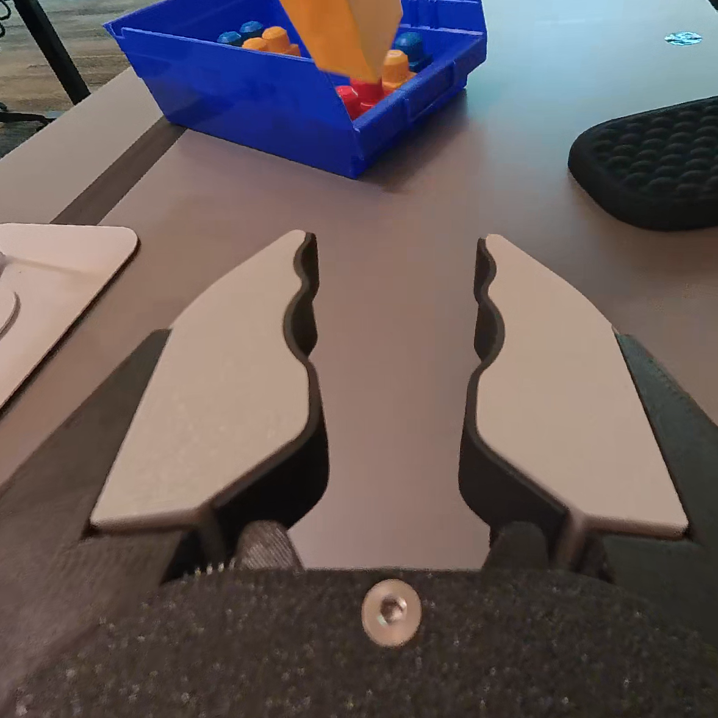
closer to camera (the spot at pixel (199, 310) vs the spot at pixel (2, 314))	The spot at pixel (199, 310)
